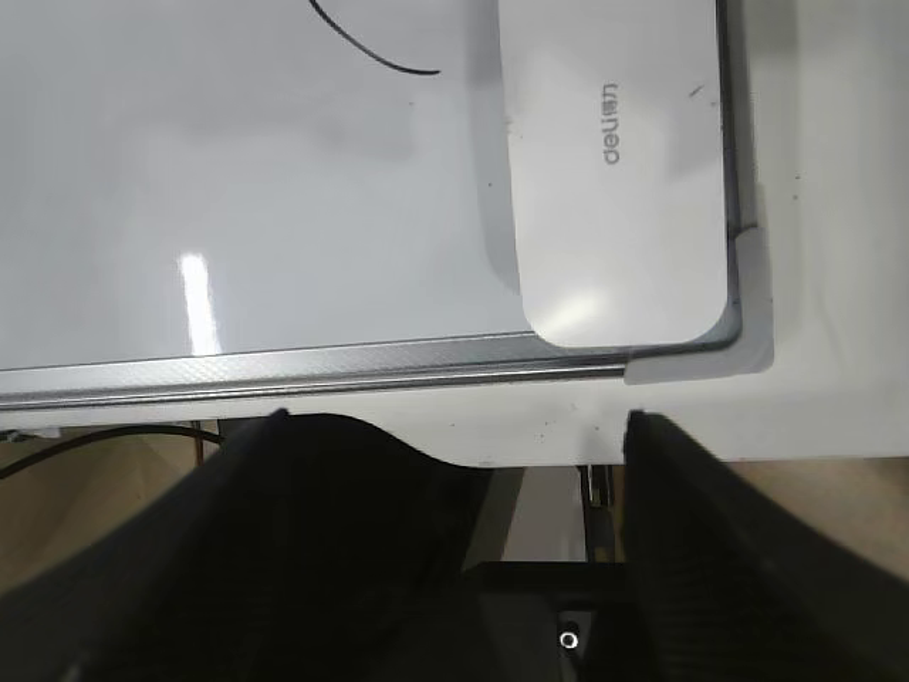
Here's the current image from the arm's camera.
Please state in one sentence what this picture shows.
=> The picture shows a white, rounded rectangular object marked "deli" resting at the corner of a metal-framed whiteboard, with dark gripper fingers in the foreground.
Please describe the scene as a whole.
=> A glossy whiteboard with a silver frame and a pale plastic corner piece lies on a white surface, and a white object bearing a brand name rests over its edge. A short, dark curved line is visible on the board. Two blurred black gripper fingers extend into view from below, and dark equipment and a cable can be seen beyond the edge of the white surface.
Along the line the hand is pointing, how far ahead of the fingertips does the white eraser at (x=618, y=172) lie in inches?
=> 3.9 inches.
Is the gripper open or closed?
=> The gripper is open, with its two fingers apart.
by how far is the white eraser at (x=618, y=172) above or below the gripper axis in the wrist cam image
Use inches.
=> Up: 1.1 inches.
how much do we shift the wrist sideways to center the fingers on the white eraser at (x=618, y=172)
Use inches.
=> Right: 2.0 inches.
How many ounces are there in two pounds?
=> There are 32 ounces in two pounds.
